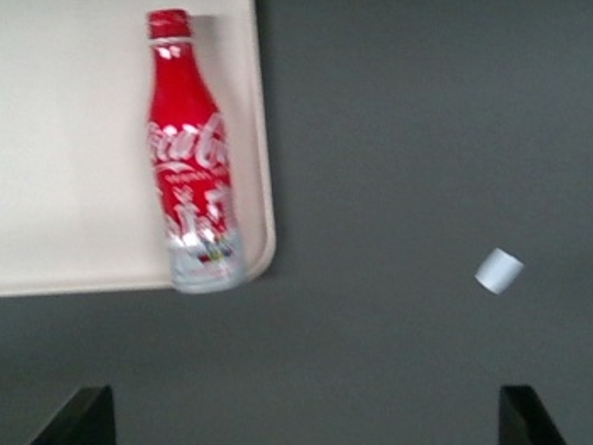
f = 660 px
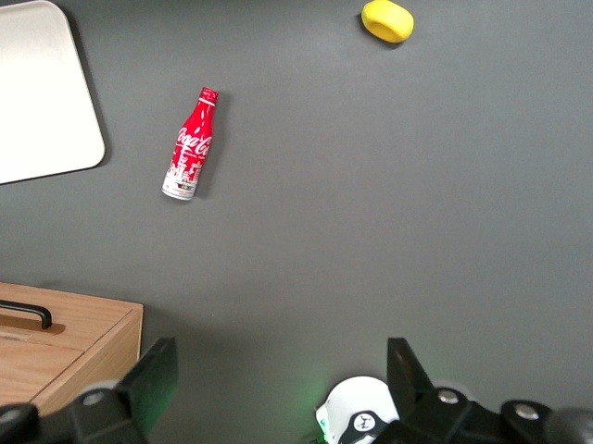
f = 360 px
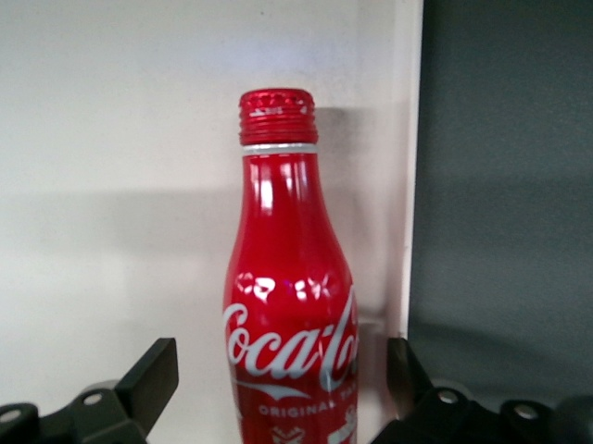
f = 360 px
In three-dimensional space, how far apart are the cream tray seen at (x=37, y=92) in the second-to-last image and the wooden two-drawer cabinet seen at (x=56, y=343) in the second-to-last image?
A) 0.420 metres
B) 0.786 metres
A) 0.420 metres
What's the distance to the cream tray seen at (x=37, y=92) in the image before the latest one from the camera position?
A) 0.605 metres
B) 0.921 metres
A) 0.605 metres
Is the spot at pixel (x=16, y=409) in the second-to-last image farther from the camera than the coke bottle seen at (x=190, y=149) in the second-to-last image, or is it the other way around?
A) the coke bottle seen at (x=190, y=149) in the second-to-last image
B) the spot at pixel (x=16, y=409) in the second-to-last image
A) the coke bottle seen at (x=190, y=149) in the second-to-last image
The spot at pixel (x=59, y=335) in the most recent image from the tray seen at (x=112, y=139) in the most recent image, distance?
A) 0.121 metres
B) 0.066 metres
A) 0.121 metres
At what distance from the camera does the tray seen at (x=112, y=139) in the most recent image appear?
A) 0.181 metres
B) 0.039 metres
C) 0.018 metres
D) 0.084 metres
A) 0.181 metres
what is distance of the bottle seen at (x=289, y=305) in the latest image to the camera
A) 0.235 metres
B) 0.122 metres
B) 0.122 metres
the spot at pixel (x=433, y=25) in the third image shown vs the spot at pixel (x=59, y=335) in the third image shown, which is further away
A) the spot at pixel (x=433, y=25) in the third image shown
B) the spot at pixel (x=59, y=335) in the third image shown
B) the spot at pixel (x=59, y=335) in the third image shown
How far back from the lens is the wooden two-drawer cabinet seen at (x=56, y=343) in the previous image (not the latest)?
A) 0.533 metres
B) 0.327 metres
A) 0.533 metres
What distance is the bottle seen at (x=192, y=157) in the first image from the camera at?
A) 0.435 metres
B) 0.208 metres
A) 0.435 metres
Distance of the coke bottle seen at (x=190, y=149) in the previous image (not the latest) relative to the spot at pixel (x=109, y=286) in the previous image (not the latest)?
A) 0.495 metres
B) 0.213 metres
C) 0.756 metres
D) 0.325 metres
D) 0.325 metres
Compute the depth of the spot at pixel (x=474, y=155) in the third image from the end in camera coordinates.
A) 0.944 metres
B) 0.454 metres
B) 0.454 metres
